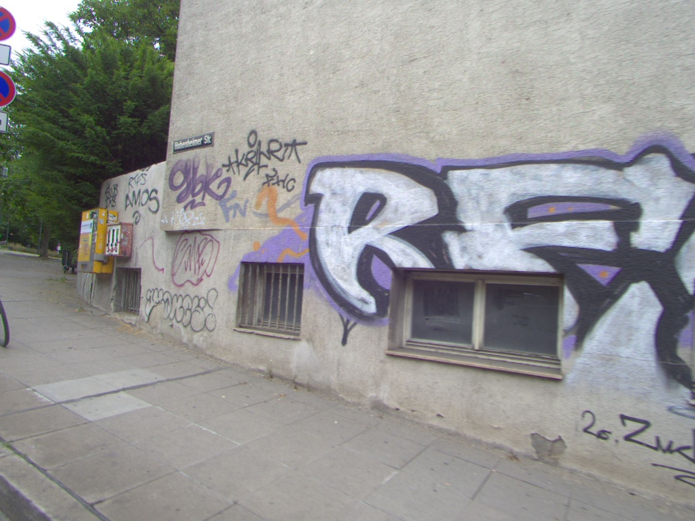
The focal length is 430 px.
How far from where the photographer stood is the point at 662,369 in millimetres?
2855

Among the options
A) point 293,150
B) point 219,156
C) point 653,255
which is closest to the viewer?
point 653,255

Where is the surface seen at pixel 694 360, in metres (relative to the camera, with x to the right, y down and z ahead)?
(2.33, 0.65, 2.81)

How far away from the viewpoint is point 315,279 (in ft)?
14.8

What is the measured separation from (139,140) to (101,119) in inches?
24.4

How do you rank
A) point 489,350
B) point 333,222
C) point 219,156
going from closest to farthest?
point 489,350 < point 333,222 < point 219,156

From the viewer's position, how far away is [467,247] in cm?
368

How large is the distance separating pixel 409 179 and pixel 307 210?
48.1 inches

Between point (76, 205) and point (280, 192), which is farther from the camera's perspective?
point (76, 205)

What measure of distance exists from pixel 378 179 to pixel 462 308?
1455mm

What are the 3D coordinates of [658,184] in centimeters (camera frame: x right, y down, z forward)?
(223, -52, 304)

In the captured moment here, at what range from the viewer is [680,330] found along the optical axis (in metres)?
2.86

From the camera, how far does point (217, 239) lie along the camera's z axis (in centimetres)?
538

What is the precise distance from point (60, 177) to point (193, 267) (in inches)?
197

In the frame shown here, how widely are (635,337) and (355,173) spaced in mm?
2775

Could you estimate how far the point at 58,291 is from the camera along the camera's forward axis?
9.40m

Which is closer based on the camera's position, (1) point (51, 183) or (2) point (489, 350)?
(2) point (489, 350)

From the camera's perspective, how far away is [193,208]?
567cm

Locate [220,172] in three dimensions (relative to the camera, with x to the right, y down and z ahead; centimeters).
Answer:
(-161, -106, 548)

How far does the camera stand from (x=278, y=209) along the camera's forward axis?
490 cm

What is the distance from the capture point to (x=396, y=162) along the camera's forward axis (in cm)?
419

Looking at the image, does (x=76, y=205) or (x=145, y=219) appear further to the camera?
(x=76, y=205)

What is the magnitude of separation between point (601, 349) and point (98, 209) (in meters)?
8.27
